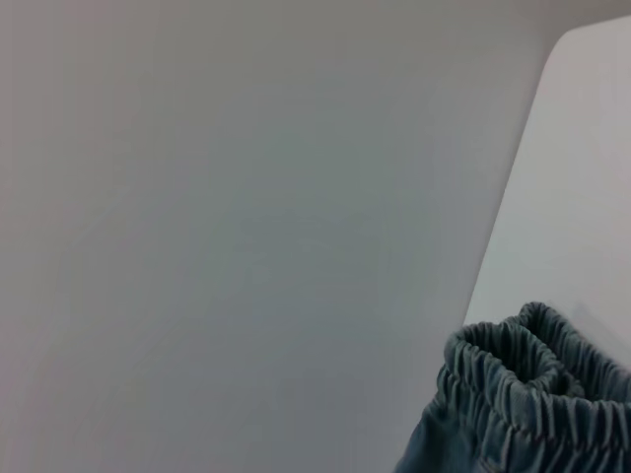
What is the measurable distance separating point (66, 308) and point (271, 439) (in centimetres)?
19.7

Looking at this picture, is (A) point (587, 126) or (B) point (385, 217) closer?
(A) point (587, 126)

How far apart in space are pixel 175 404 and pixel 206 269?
0.12 m

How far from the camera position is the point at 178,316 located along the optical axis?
0.47 m

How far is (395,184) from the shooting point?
460mm

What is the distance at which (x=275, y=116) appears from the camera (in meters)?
0.43

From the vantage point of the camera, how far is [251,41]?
41.5 cm

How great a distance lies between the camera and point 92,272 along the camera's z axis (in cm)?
45.2

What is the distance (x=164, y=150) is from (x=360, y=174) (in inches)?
5.74

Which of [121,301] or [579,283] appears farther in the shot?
[121,301]

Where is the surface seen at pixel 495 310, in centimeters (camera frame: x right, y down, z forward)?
(12.4, 5.2, 43.0)

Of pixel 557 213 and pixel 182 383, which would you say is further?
pixel 182 383

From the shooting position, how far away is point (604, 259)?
0.31 meters

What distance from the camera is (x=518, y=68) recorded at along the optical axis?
17.37 inches

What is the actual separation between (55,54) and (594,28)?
34.9 cm

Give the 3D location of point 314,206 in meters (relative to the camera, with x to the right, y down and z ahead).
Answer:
(-0.006, -0.024, 0.457)

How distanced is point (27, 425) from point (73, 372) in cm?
5.9

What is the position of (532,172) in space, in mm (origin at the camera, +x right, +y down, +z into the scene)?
(147, -45, 419)

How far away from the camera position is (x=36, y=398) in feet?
1.56

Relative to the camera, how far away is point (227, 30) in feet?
1.34

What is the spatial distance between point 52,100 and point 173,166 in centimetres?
9.0
